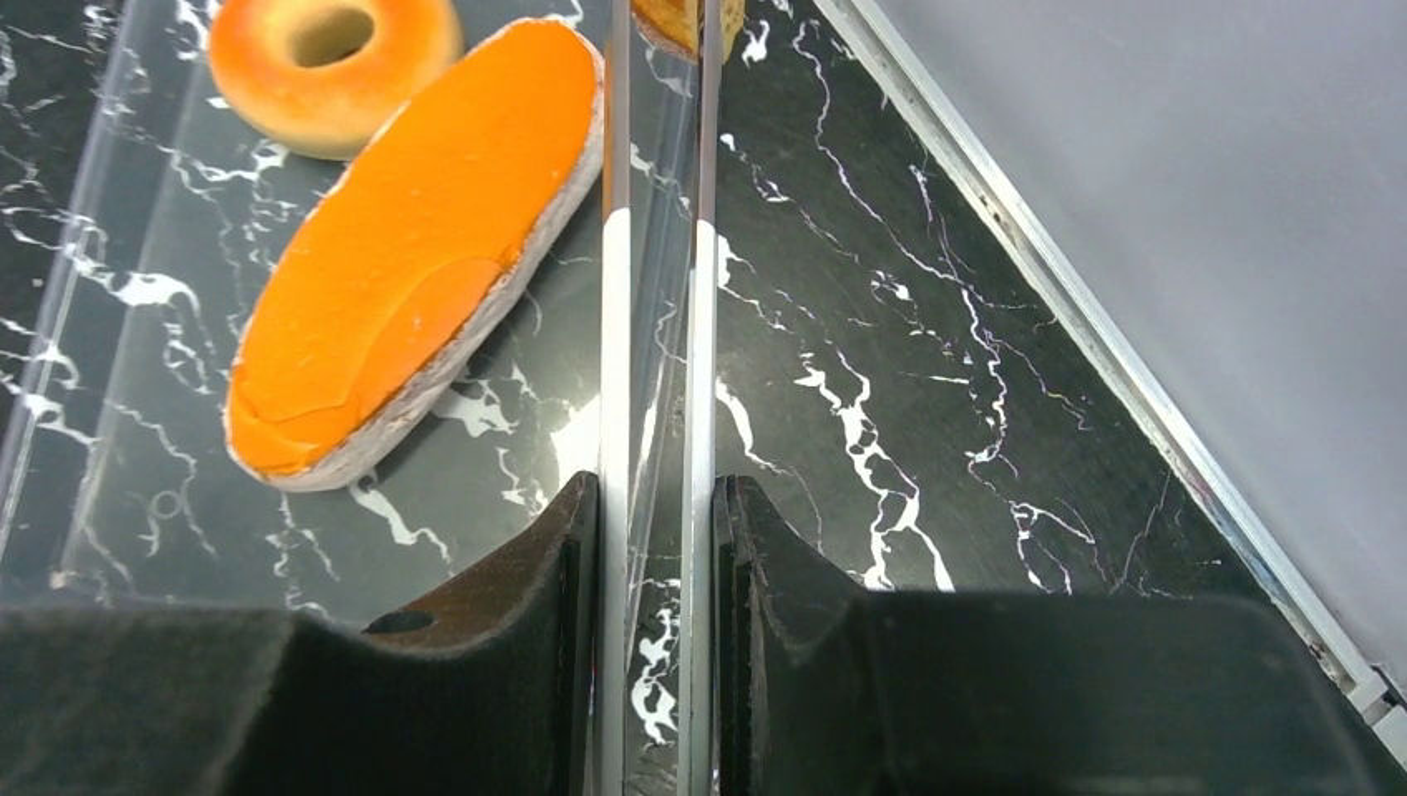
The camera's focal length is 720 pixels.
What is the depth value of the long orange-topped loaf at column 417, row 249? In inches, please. 10.2in.
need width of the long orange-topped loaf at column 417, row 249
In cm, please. 7.5cm.
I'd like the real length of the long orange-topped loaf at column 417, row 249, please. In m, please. 0.202m.
